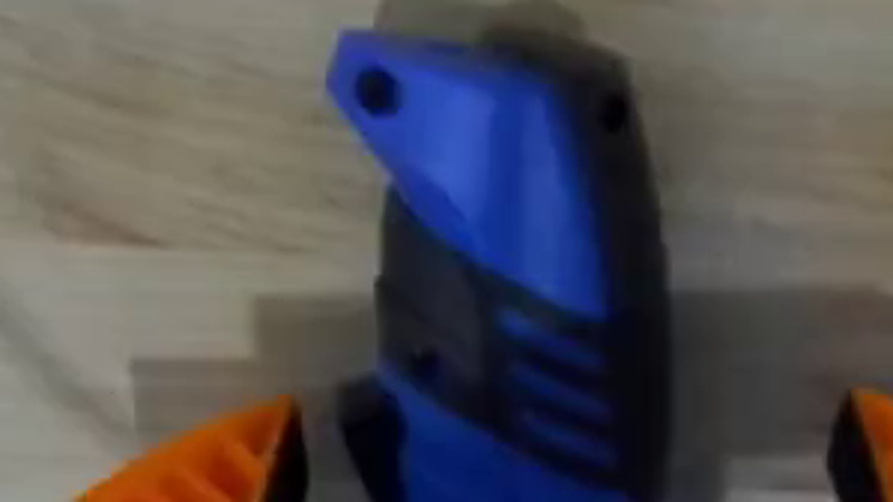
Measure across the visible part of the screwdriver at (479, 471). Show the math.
Actual size: about 5.1 cm
Edges: (358, 475), (666, 465)
Apparent size = sqrt((666 - 358)^2 + (475 - 465)^2) = 308 px
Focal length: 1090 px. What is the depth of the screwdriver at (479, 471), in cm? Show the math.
Depth = focal length * actual size / apparent size = 1090 * 5.1 / 308 = 18.0 cm
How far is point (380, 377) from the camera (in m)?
0.18
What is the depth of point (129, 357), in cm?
20.1
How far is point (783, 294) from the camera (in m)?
0.20
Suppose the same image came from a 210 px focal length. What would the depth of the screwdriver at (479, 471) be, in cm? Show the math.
Depth = focal length * actual size / apparent size = 210 * 5.1 / 308 = 3.5 cm
